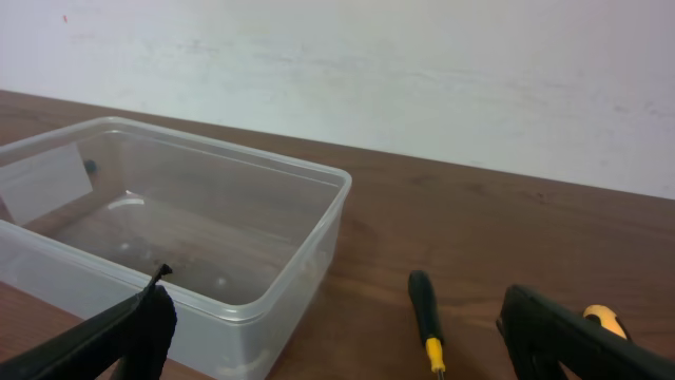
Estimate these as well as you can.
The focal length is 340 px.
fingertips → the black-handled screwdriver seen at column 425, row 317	0.226 m
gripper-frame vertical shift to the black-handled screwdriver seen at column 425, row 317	down by 0.151 m
